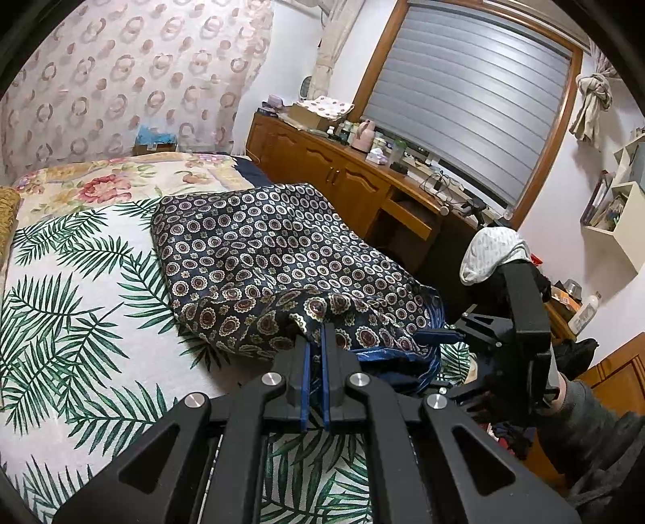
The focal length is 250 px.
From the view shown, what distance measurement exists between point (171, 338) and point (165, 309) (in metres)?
0.033

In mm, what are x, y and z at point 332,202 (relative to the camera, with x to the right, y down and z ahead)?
(113, -451, 1601)

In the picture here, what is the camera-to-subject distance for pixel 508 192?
1192mm

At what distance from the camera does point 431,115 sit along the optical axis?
1.392 m

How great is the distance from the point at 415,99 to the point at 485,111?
542 millimetres

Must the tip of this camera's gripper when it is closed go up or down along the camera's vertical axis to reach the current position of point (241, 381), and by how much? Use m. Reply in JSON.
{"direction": "down", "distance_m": 0.057}

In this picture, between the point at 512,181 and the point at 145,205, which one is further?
the point at 512,181

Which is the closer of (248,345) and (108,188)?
(248,345)

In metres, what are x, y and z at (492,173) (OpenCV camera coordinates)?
(1.162, -0.642, 1.238)

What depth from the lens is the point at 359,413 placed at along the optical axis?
67 mm

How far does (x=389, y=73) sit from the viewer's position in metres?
1.470

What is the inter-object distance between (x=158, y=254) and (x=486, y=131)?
1.841 metres

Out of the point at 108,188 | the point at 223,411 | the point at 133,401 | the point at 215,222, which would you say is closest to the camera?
the point at 223,411

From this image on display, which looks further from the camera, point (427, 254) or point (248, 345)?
point (427, 254)

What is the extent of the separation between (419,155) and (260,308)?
1.833 metres

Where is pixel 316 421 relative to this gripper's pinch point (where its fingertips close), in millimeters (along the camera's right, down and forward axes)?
(1, 90, 50)

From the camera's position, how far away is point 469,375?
272 mm

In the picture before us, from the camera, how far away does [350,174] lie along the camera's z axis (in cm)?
146.4

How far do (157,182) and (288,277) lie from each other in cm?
95.8

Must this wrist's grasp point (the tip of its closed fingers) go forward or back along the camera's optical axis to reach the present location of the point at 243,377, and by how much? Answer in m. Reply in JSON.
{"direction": "forward", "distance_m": 0.061}

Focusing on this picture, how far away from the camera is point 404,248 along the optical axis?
160.0 cm

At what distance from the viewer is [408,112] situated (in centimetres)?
149.9

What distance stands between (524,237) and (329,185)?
1.341 metres

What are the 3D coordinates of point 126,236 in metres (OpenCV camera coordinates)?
(-0.246, -0.046, 0.254)

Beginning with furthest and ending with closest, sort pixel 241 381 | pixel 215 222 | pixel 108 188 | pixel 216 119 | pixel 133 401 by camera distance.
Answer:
pixel 216 119 > pixel 108 188 > pixel 215 222 > pixel 241 381 > pixel 133 401

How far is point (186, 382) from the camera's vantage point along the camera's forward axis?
0.167m

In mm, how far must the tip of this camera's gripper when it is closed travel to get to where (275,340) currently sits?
26
